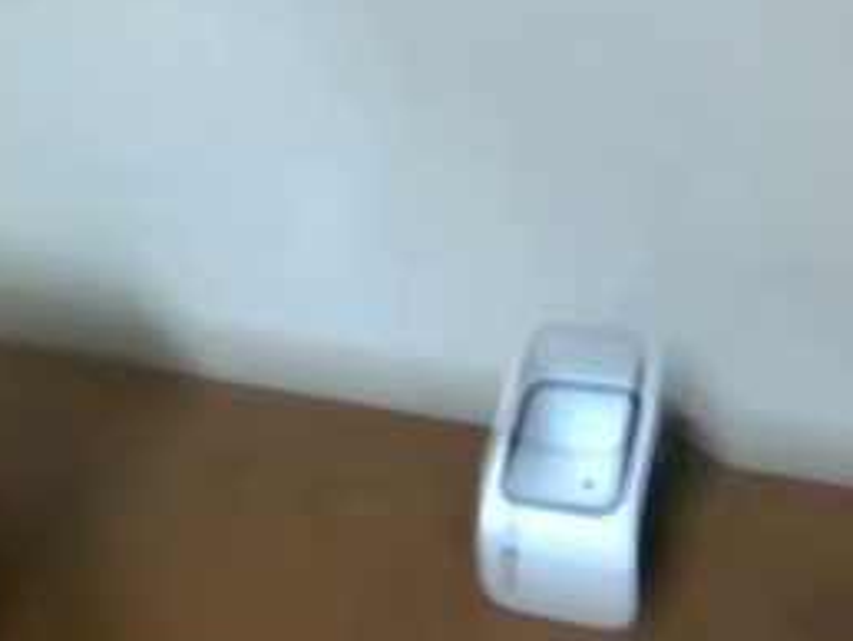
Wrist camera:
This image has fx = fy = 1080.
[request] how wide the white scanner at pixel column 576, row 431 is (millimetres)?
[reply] The white scanner at pixel column 576, row 431 is approximately 87 mm in width.
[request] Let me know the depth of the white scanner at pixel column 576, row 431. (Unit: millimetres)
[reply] The white scanner at pixel column 576, row 431 appears at a camera distance of 608 mm.
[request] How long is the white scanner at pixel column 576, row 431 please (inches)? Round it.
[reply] The longest measurement of the white scanner at pixel column 576, row 431 is around 7 in.
